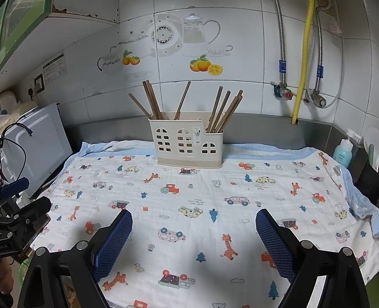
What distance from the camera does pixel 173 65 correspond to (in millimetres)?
468

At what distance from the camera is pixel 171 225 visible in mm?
307

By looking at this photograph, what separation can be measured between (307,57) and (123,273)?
736 millimetres

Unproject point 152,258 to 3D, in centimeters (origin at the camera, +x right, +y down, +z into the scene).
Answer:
(-6.7, 18.3, 24.5)

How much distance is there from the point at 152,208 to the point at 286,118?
497 millimetres

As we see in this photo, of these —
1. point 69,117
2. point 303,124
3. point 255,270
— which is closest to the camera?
point 255,270

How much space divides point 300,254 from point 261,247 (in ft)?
0.763

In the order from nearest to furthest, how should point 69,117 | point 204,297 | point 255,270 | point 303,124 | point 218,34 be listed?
point 204,297 → point 255,270 → point 218,34 → point 303,124 → point 69,117

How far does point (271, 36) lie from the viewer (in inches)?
14.58

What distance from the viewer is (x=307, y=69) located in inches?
14.82

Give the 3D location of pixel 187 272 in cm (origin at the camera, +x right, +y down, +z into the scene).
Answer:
(-0.4, 19.3, 22.0)

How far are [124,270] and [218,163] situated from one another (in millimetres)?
353

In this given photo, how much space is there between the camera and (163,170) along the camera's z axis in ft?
1.531

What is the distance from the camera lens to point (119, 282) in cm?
19.8

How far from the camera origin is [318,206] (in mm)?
293

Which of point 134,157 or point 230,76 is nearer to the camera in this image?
point 230,76

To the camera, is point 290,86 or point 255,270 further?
point 290,86

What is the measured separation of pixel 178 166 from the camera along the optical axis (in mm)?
476

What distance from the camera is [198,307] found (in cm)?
16.6

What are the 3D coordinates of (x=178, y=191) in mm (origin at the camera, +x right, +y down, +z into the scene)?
(-27, 91, 389)

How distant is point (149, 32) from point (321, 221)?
69.5cm

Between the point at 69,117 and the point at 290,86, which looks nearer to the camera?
the point at 290,86

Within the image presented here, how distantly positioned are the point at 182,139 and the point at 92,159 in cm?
37.6
